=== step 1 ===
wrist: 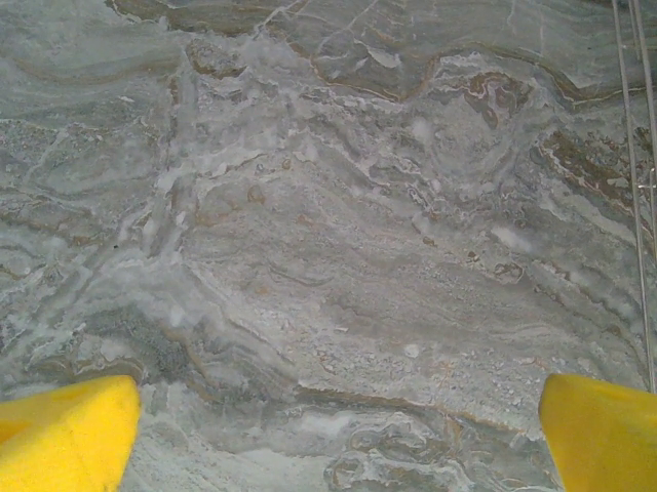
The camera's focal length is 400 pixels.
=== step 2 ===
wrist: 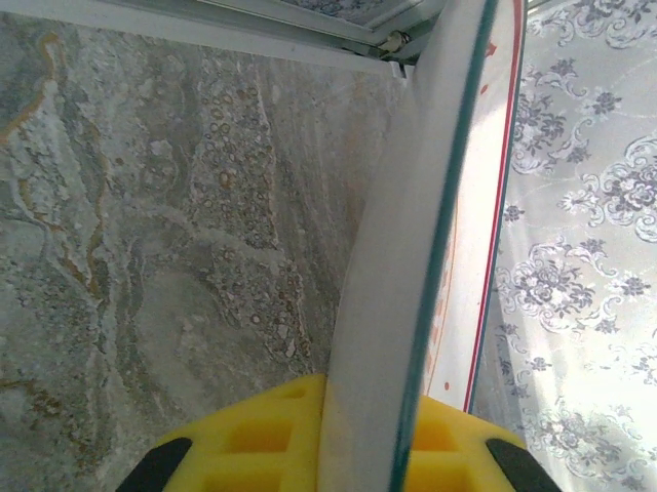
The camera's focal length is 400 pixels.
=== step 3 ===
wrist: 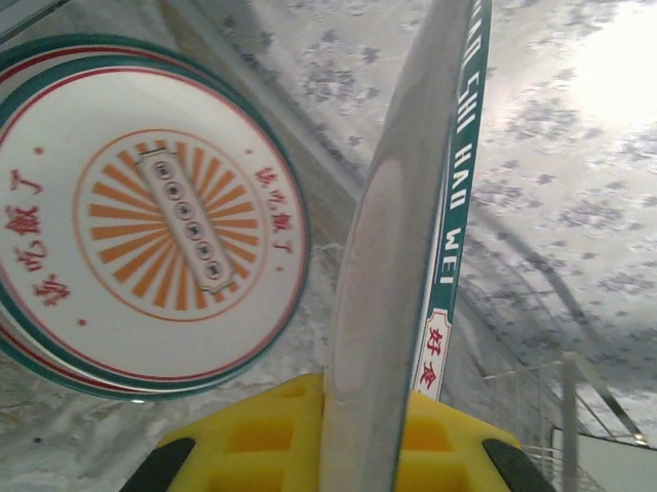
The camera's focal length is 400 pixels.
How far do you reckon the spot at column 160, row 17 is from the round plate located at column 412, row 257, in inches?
12 inches
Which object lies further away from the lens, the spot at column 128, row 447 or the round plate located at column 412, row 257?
the spot at column 128, row 447
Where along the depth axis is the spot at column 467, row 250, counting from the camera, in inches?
18 inches
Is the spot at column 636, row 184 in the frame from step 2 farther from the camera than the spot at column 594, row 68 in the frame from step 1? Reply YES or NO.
NO
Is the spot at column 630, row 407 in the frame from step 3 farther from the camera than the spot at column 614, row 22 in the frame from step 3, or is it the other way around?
the spot at column 630, row 407 in the frame from step 3
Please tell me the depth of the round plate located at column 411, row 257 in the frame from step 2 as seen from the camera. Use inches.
2 inches
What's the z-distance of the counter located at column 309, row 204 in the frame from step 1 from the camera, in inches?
12 inches
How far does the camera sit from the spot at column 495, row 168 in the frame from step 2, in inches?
7 inches
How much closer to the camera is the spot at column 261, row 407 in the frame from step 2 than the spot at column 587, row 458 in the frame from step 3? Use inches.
17 inches
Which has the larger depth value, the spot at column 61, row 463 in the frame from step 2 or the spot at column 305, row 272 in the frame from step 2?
the spot at column 305, row 272 in the frame from step 2
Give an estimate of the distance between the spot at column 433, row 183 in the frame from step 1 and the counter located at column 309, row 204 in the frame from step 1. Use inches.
4 inches
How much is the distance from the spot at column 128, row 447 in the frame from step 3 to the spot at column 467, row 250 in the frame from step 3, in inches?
15 inches
